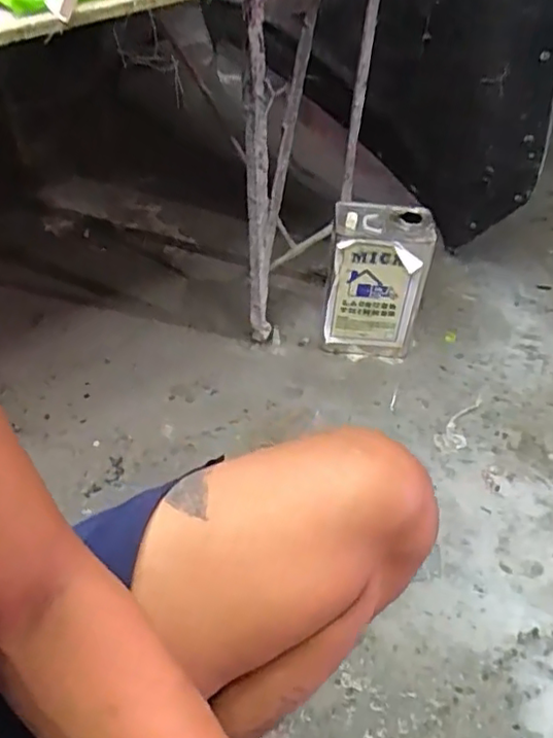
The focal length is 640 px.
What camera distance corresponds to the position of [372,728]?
0.69m

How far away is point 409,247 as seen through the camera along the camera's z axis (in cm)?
98.6

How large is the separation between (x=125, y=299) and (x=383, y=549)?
907 mm

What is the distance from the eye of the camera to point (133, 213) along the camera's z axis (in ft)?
4.70

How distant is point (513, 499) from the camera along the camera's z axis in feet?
3.02

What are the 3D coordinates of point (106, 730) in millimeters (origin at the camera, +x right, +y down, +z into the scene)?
(-87, 185, 333)

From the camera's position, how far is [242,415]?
40.07 inches

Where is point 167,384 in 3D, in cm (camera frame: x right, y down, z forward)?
(-17.9, 2.5, 106.1)

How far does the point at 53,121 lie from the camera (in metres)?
1.63

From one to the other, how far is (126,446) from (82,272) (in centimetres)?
46.8

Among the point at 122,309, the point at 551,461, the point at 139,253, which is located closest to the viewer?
the point at 551,461

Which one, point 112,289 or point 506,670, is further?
point 112,289

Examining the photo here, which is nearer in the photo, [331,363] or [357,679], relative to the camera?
[357,679]

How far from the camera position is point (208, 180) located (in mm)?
1626

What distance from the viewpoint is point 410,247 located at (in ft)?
3.23

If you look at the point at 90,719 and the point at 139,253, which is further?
the point at 139,253

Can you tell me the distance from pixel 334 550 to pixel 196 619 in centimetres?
9.6

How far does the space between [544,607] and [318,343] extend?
21.28 inches

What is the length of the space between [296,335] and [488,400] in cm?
35.0

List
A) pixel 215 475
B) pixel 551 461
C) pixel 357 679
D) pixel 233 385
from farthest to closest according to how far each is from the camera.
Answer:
1. pixel 233 385
2. pixel 551 461
3. pixel 357 679
4. pixel 215 475

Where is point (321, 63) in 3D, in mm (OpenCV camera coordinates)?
(113, -760, 1591)

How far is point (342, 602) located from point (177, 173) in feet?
4.75

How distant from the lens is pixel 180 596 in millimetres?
409
